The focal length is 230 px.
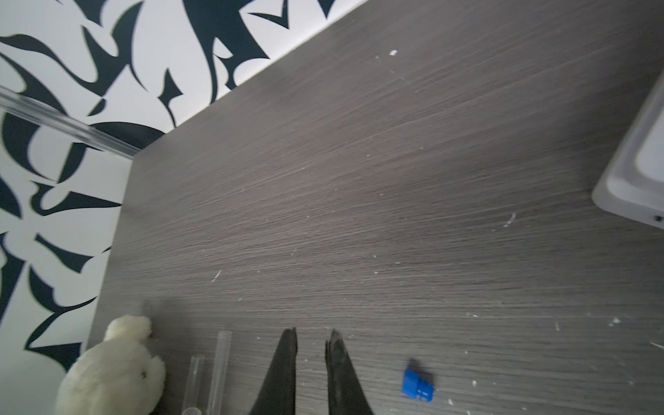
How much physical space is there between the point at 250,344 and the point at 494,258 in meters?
0.27

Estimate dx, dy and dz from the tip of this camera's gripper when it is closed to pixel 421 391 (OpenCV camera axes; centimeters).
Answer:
(7.3, 7.2, 7.3)

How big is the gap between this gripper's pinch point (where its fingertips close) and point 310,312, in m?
0.16

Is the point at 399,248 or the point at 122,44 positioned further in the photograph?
the point at 122,44

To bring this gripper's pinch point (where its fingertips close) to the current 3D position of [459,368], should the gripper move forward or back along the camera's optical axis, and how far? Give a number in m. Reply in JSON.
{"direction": "forward", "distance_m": 0.074}

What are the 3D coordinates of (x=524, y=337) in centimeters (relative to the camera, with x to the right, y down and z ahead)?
(13.7, 8.0, 15.5)

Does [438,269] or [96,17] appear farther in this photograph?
[96,17]

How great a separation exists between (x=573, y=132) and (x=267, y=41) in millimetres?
434

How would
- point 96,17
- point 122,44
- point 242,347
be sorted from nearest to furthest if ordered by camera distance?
point 242,347 < point 96,17 < point 122,44

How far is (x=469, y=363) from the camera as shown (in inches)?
6.56

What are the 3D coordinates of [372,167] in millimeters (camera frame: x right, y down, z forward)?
(57, -43, 254)

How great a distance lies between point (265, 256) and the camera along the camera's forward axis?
0.30 meters

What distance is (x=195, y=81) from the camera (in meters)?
0.49

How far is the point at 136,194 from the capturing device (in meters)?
0.61

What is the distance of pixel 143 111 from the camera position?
56.2 cm

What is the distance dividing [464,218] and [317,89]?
261 mm

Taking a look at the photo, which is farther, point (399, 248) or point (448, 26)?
point (448, 26)

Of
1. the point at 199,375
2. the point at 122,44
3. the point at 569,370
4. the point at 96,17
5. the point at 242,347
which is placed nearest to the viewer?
the point at 569,370

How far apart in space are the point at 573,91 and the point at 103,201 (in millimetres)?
905

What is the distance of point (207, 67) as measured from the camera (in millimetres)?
460

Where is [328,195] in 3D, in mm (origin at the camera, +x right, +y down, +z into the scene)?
(10, -16, 276)

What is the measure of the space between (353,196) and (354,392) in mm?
204

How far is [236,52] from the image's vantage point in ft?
1.41

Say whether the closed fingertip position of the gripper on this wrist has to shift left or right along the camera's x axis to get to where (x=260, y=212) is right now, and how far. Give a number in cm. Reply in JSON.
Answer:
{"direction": "left", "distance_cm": 8.7}

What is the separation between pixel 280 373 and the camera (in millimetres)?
73

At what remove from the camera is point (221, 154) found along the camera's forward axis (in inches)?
17.22

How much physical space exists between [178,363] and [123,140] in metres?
0.61
